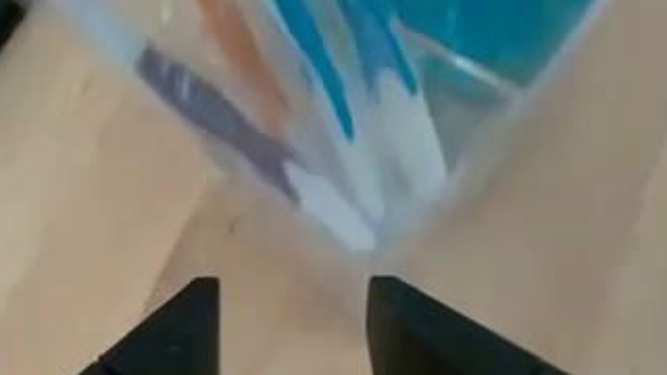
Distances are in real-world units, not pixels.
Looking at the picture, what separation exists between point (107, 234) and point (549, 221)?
0.514 feet

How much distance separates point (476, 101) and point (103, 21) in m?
0.098

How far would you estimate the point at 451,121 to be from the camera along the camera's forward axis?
0.626 ft

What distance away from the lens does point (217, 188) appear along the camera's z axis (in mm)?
249

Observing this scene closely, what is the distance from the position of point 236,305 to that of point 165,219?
0.138ft

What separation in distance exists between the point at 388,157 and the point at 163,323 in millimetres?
111

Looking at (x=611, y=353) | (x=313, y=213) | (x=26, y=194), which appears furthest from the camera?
(x=26, y=194)

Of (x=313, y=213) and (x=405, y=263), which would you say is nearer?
(x=313, y=213)

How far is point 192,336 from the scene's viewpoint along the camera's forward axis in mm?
81

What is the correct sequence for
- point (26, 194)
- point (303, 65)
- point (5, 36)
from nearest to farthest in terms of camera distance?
point (303, 65), point (26, 194), point (5, 36)

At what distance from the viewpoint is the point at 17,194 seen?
249mm

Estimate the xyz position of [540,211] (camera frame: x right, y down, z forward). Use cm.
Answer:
(7.0, 0.8, 24.5)

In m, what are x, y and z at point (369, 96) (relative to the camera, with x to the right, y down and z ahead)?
(0.009, -0.024, 0.180)

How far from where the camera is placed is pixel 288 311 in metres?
0.234

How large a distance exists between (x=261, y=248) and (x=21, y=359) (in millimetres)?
95

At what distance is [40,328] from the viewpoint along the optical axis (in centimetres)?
23.1

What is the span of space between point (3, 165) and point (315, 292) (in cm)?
13.4

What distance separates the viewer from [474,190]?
9.75 inches

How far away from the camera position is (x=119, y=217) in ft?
0.806

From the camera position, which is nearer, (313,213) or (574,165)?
(313,213)

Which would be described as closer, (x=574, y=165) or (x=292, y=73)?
(x=292, y=73)

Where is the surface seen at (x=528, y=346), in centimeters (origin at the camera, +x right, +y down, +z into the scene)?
(6.1, 5.1, 22.9)

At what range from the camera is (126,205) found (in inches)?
9.74
